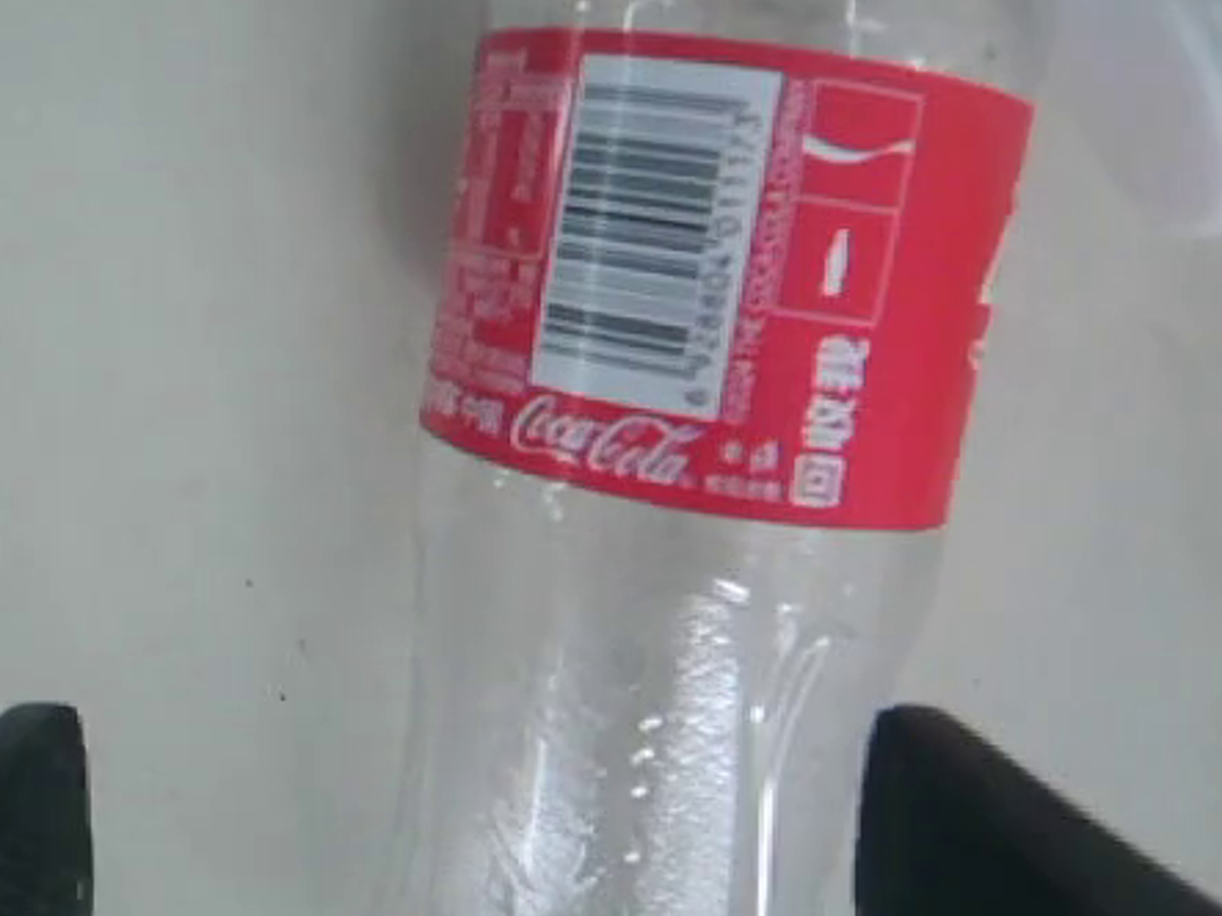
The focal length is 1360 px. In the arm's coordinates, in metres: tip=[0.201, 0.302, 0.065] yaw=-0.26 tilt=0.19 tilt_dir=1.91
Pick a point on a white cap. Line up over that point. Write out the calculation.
White cap: at (1220, 26)
Where the gripper would land: (533, 546)
Offset right in the image ≈ 0.073 m
Offset up in the image ≈ 0.071 m
Image right, in the arm's axes = (cos(yaw), sin(yaw)) = (cos(-0.26), sin(-0.26)) = (0.966, -0.257)
Image up, in the arm's axes = (-sin(yaw), cos(yaw)) = (0.257, 0.966)
Move = offset right × image right + offset up × image up = 0.073 × (0.966, -0.257) + 0.071 × (0.257, 0.966) = (0.089, 0.050) m
New position = tip + move = (0.201, 0.302) + (0.089, 0.050) = (0.290, 0.352) m
Length of the move = √(0.089² + 0.050²) = 0.102 m
Lined up already (within 0.02 m)? 0.102 ≥ 0.02, so no
